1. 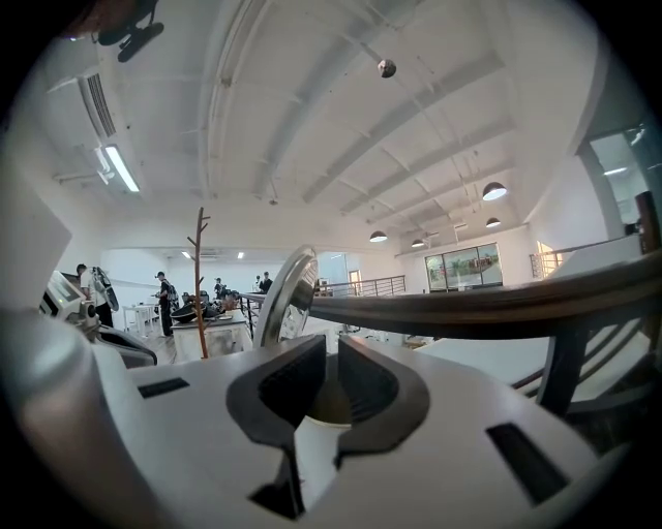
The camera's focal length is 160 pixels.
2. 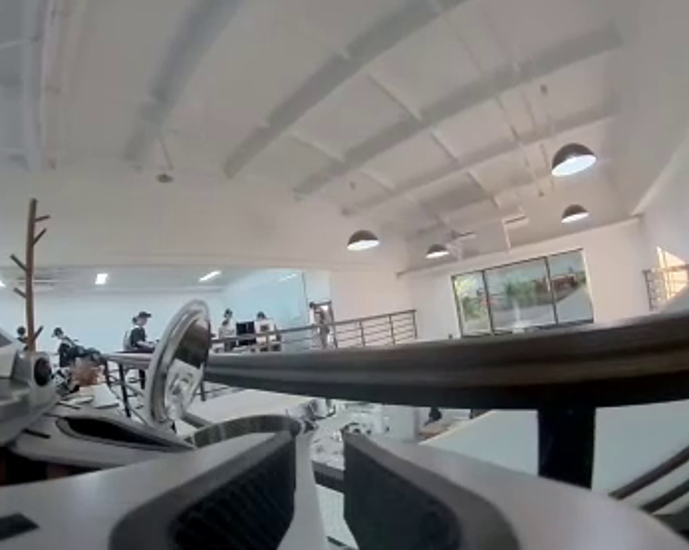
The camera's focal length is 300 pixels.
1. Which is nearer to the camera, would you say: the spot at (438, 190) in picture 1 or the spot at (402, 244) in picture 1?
the spot at (438, 190) in picture 1
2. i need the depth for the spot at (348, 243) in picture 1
Estimated at 5.43 meters.
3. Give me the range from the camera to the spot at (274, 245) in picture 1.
The depth is 4.16 meters.
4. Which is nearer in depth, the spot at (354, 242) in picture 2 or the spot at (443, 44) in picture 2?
I'd say the spot at (443, 44) in picture 2.
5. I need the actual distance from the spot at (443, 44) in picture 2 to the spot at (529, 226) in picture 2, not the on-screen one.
3.93 meters or so.
